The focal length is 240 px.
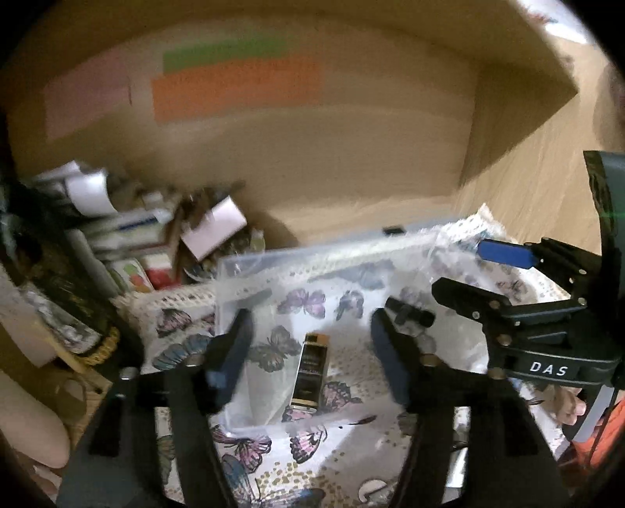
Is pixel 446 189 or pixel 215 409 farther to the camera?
pixel 446 189

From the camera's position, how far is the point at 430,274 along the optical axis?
31.2 cm

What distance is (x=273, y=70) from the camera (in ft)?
0.727

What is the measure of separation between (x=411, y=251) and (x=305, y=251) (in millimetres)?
197

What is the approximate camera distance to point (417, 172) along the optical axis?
38.3cm

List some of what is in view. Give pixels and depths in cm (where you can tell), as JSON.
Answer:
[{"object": "clear plastic bin", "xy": [274, 266]}, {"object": "brown cardboard wall", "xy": [313, 164], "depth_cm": 31.8}]

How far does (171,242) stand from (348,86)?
28.7cm

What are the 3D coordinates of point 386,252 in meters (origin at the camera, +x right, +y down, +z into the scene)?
(0.110, -0.001, 0.346)

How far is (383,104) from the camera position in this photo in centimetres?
28.8

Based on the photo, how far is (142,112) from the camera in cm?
19.3

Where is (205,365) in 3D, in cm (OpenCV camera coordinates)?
(-3.7, 4.0, 7.1)

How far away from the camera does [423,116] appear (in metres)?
0.316

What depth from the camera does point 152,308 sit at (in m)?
0.221

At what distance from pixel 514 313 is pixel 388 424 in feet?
0.475

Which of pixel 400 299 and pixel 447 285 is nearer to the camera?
pixel 447 285

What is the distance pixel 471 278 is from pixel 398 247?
0.126 m

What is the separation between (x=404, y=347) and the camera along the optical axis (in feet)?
0.261

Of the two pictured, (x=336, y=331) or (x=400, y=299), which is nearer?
(x=336, y=331)
